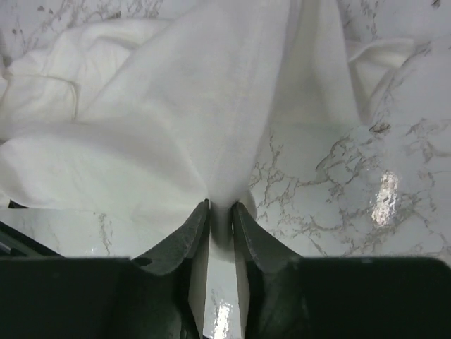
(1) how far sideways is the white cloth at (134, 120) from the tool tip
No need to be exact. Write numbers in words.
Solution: left eight centimetres
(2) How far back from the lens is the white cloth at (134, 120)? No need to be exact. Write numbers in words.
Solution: twenty-five centimetres
